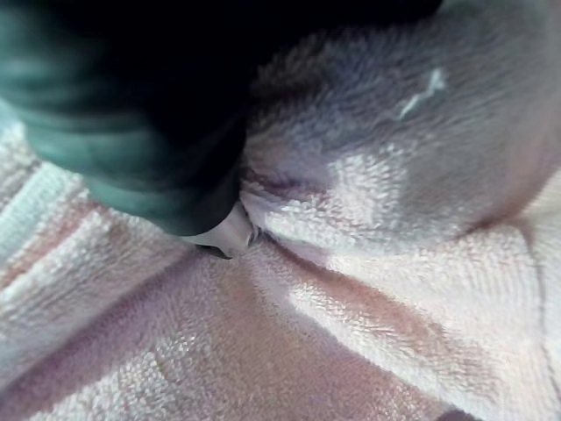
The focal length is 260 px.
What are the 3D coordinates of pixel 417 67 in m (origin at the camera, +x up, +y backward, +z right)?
(0.040, -0.068, 0.038)

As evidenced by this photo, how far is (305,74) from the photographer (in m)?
0.074

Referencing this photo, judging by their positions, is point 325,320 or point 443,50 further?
point 325,320

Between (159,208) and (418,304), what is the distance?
8.3cm

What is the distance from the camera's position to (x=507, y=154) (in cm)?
8.7

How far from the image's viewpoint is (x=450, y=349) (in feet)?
0.264

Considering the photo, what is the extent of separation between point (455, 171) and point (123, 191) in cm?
9.7

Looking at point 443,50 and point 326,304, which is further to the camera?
point 326,304

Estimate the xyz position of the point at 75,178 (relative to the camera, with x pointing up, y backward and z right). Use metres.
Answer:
(0.010, -0.064, -0.048)

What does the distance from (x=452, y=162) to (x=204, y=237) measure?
0.265ft

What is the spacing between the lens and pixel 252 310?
91 millimetres

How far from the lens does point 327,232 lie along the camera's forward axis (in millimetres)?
81

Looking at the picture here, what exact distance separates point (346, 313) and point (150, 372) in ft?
0.217

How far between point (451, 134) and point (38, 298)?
14.1 cm

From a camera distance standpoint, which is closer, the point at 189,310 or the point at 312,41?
the point at 312,41

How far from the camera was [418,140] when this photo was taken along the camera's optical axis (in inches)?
3.04

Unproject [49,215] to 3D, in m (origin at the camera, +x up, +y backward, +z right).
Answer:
(0.001, -0.068, -0.057)

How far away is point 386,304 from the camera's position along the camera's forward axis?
0.278 ft

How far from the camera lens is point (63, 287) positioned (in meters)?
0.085

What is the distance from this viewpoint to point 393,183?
0.262 feet
